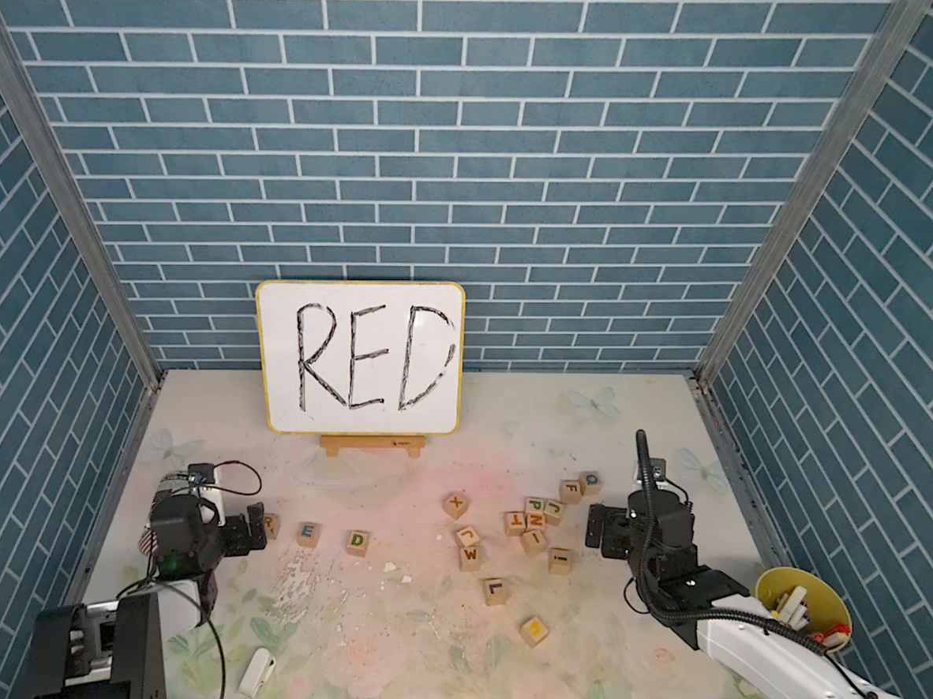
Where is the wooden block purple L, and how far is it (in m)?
(496, 590), 0.901 m
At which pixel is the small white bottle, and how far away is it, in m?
(262, 662), 0.818 m
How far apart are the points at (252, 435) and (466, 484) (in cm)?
41.9
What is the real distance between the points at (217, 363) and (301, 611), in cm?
60.1
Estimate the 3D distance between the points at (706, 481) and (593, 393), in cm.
27.6
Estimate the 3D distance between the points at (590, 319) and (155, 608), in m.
0.963
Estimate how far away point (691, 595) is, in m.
0.616
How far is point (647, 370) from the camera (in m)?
1.273
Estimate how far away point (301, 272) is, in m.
1.075
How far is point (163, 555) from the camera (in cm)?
72.3
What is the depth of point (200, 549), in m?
0.782
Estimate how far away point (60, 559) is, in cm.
95.5
